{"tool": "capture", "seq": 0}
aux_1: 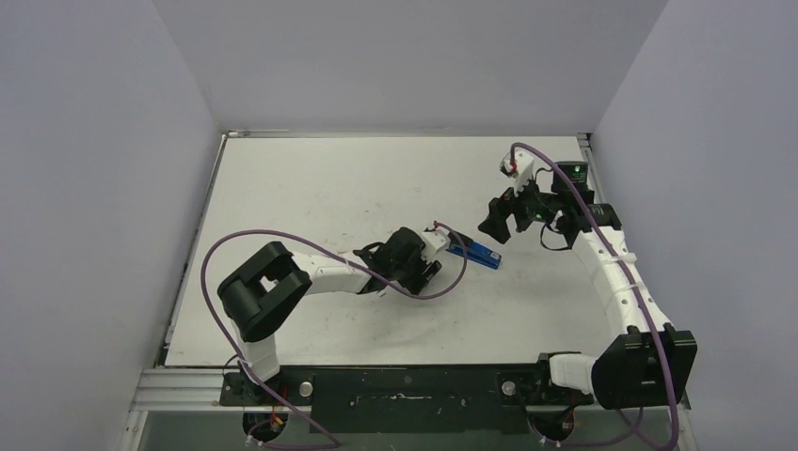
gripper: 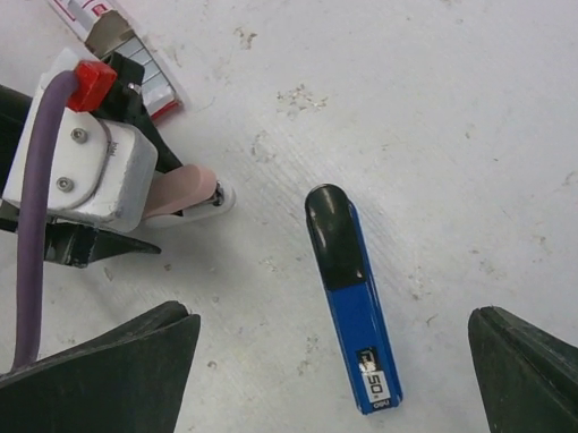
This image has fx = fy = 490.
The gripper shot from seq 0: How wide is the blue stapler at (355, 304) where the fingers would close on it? 3.0 centimeters
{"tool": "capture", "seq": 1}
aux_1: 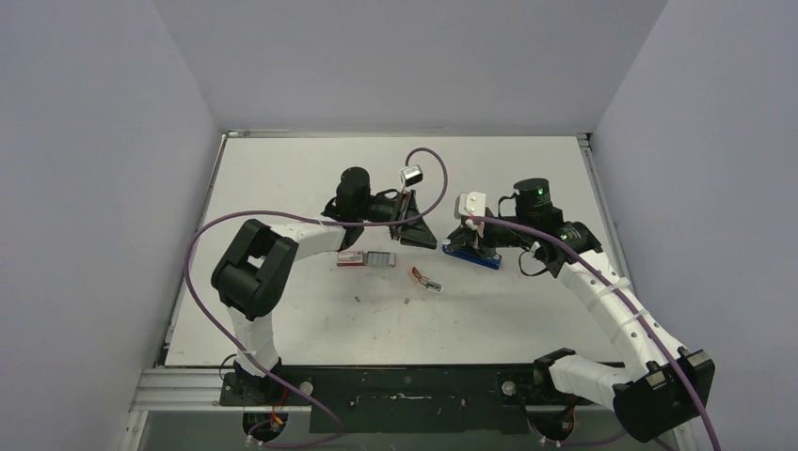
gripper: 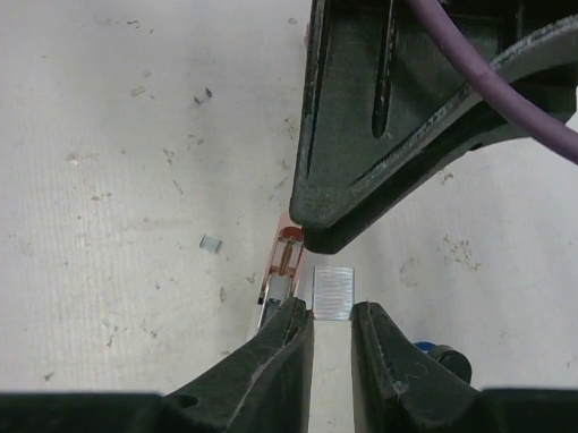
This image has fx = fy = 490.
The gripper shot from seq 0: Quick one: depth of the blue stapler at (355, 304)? 30.0 centimeters
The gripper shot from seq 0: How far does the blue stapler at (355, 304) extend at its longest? 14.3 centimeters
